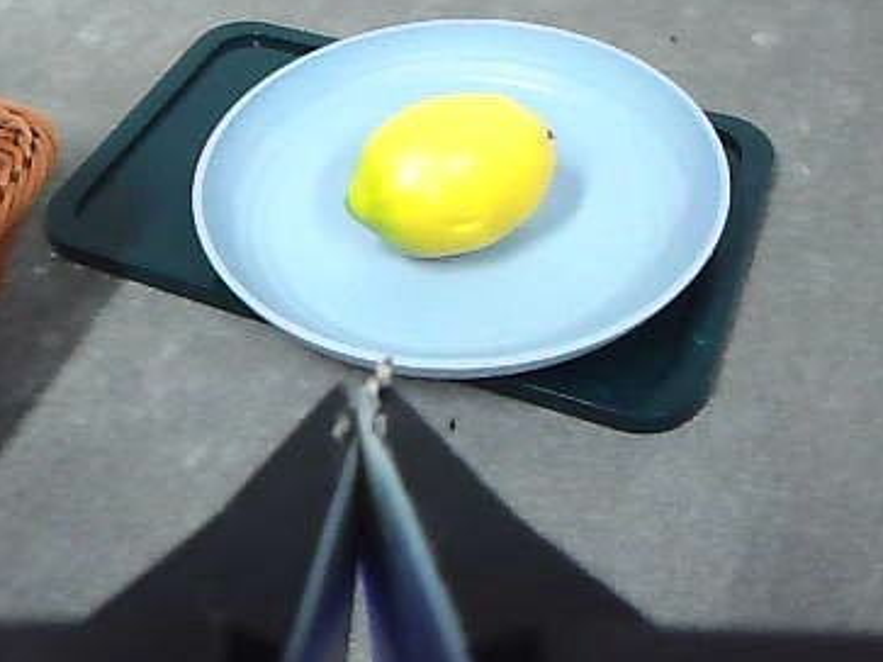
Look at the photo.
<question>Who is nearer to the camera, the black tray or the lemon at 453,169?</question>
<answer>the lemon</answer>
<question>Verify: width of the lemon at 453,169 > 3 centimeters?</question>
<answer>yep</answer>
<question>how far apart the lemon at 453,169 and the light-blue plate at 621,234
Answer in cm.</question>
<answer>about 7.9 centimeters</answer>
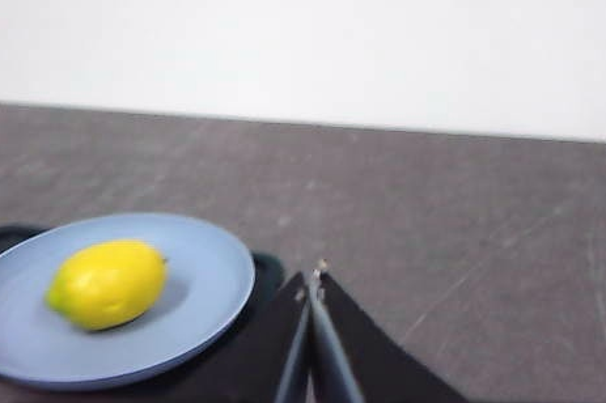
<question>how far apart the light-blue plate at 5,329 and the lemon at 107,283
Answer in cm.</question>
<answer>about 8.4 centimeters</answer>
